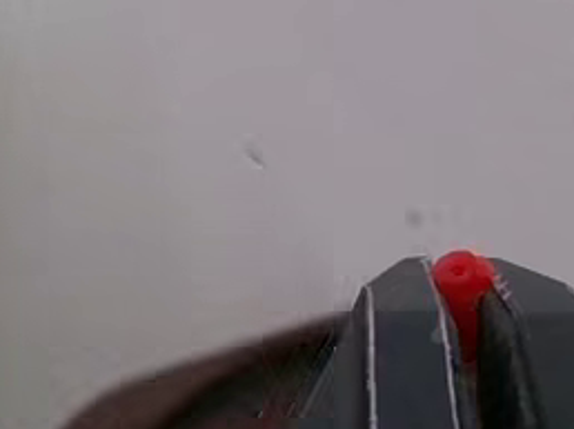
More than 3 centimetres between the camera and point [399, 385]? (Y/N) Y
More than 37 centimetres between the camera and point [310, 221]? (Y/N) N
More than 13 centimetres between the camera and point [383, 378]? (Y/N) N
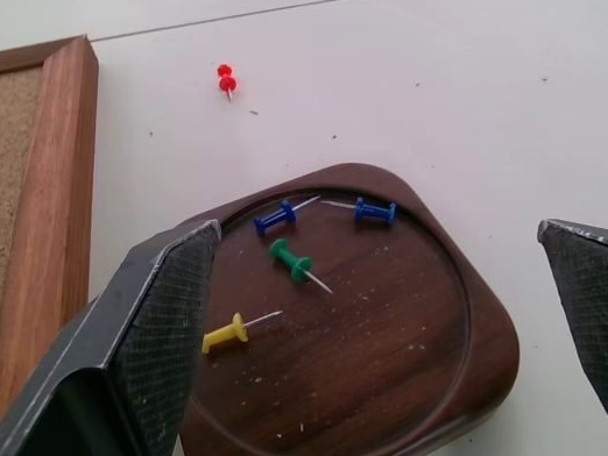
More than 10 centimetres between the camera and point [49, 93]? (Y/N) Y
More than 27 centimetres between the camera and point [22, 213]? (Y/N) N
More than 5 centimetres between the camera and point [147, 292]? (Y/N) Y
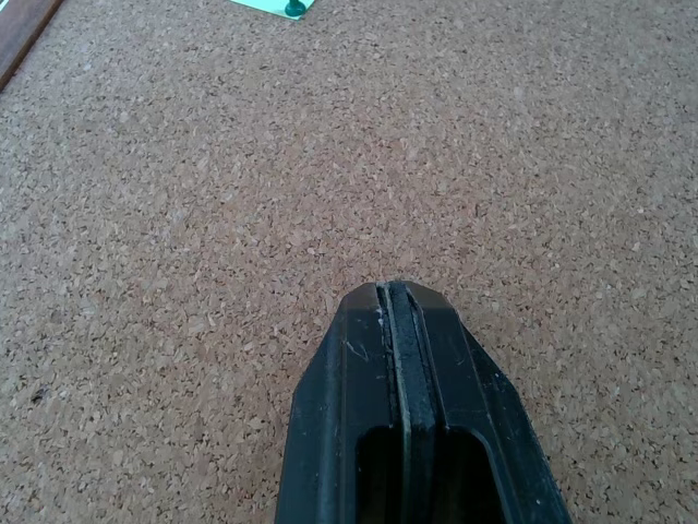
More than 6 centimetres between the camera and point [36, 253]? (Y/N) Y
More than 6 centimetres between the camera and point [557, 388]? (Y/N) Y
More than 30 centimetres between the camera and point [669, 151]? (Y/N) N
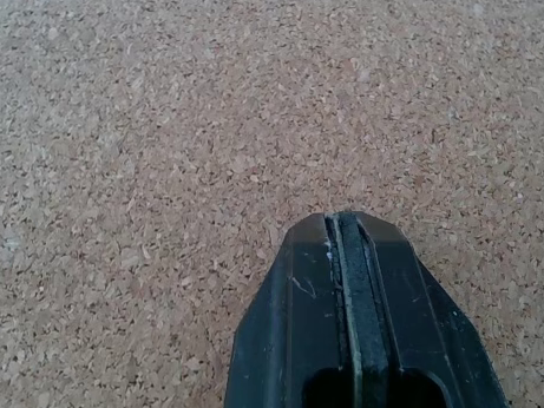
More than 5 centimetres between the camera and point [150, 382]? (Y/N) Y
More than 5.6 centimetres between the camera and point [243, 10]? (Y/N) Y
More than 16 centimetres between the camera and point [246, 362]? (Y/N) N
